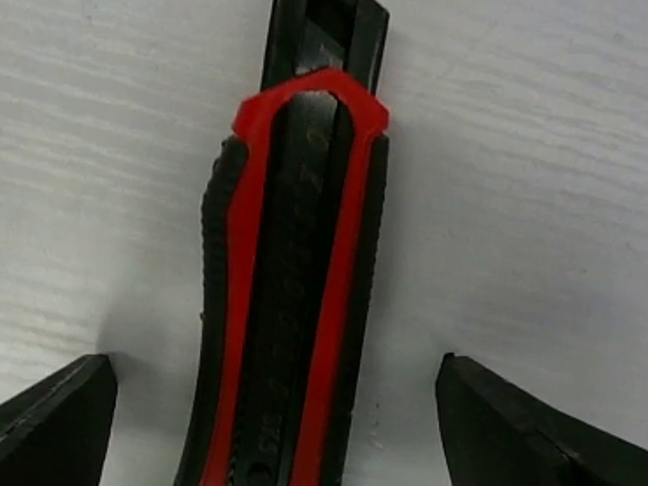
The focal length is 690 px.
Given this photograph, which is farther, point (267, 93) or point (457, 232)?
point (457, 232)

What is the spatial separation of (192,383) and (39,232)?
0.045 meters

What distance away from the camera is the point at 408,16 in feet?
0.425

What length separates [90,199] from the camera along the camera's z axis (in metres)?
0.135

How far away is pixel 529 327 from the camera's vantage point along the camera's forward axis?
148 mm

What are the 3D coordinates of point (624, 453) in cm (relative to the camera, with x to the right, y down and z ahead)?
(3.9, 2.7, 9.0)

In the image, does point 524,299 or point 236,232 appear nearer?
point 236,232

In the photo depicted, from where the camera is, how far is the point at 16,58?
0.127 metres

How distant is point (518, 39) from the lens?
132 millimetres

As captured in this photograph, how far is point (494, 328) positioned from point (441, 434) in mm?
25

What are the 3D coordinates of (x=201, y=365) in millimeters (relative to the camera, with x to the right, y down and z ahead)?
(-24, 24, 134)

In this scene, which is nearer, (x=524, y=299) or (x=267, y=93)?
(x=267, y=93)

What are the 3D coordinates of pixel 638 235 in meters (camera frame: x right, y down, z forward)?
(0.063, -0.001, 0.144)

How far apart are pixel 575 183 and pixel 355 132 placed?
0.048m

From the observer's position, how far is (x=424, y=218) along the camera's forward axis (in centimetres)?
14.0

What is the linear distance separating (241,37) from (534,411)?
0.082m

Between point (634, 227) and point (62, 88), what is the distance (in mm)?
116

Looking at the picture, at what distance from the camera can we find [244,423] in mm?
135

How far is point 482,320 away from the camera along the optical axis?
0.482ft

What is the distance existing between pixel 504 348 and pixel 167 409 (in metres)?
0.074

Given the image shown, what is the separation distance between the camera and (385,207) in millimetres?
139
